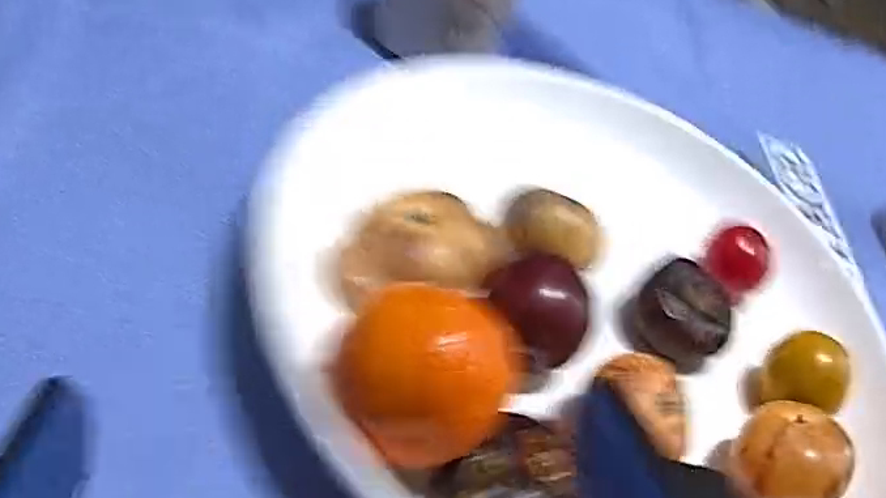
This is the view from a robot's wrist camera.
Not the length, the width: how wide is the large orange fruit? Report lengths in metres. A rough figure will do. 0.04 metres
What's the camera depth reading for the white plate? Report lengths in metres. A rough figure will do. 0.33 metres
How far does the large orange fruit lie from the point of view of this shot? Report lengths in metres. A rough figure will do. 0.18 metres
